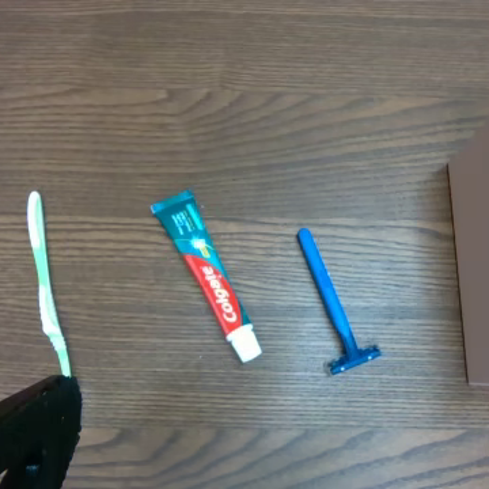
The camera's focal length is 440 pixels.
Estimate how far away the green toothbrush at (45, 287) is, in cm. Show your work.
True span ≈ 13.5 cm
Opposite edges: (30, 194), (58, 360)
Apparent span = √((58 - 30)² + (360 - 194)²) = 168 px
Distance from the camera = focal length · true span / apparent span = 440 · 13.5 / 168 = 35.4 cm
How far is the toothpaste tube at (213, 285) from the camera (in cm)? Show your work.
True span ≈ 14.4 cm
Opposite edges: (169, 198), (250, 359)
Apparent span = √((250 - 169)² + (359 - 198)²) = 180 px
Distance from the camera = focal length · true span / apparent span = 440 · 14.4 / 180 = 35.2 cm
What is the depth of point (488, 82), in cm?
41.1
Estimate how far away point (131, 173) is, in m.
0.369
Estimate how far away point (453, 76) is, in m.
0.410
